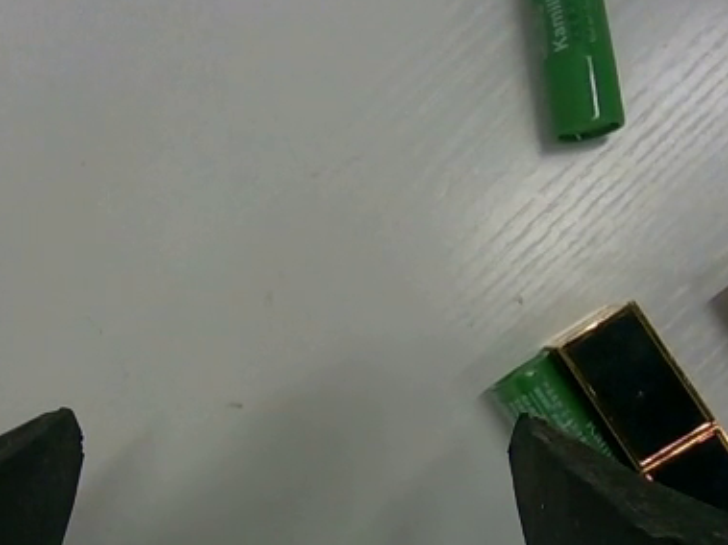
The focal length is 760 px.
How far apart, point to point, are the spot at pixel [294, 394] and the spot at pixel [552, 41], in millimetres?
120 mm

Estimate the distance between the camera and the spot at pixel [239, 219]. Use millimetres.
225 mm

Check whether the camera can see a green daisy-print tube. (yes/no)
Yes

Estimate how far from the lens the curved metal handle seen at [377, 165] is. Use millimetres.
Not in view

Find the worktop and give the pixel.
[187, 221]

